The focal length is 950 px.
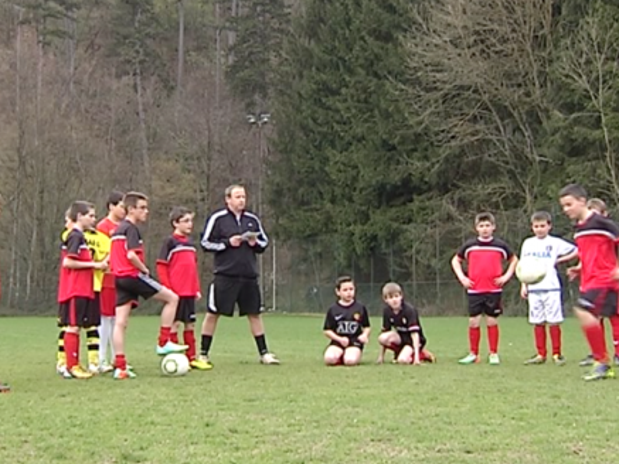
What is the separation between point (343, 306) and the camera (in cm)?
1111

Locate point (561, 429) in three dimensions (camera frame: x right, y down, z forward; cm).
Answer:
(157, 123, 594)

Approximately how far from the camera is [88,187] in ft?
141

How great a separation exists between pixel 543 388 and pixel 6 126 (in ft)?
129

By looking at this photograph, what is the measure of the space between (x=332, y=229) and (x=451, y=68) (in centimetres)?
973

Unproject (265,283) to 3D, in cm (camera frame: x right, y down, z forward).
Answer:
(-195, 230, 4221)

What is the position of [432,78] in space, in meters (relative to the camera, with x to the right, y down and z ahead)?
(4.62, -5.76, 35.62)

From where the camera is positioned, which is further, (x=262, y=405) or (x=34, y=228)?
(x=34, y=228)

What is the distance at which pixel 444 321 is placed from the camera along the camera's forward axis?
88.7 ft

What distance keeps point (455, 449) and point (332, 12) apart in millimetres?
38738

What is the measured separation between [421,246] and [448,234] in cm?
114

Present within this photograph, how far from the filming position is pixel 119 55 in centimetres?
5220

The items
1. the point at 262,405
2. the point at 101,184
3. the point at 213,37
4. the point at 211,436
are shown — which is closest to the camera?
the point at 211,436

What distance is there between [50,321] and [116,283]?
21.7m

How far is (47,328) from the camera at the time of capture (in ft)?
78.2

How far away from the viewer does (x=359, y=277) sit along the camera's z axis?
39299 millimetres

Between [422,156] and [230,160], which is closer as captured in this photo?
[422,156]

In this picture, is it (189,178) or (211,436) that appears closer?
(211,436)

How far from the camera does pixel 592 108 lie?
1227 inches

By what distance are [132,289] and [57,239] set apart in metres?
32.2

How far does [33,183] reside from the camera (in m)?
40.9

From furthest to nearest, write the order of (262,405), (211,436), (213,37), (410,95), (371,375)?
(213,37) > (410,95) > (371,375) > (262,405) > (211,436)

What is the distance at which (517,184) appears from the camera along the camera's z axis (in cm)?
3561
